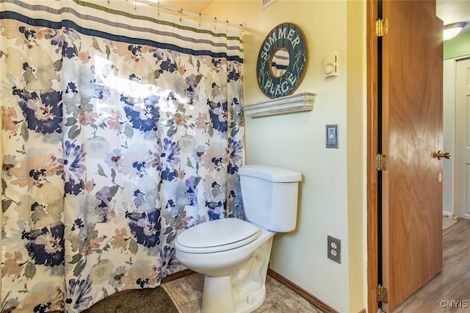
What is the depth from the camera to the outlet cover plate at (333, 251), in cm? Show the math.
Edge pixels: (334, 237), (334, 261)
Real span across the view: about 13.2 cm
Span in pixels = 261 - 237 = 24 px
Focal length: about 250 px
Depth = focal length * real span / span in pixels = 250 * 13.2 / 24 = 137.5 cm
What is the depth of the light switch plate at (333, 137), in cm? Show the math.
Edge pixels: (332, 124), (332, 148)
Real span across the view: about 12.9 cm
Span in pixels = 148 - 124 = 24 px
Depth = focal length * real span / span in pixels = 250 * 12.9 / 24 = 134.4 cm
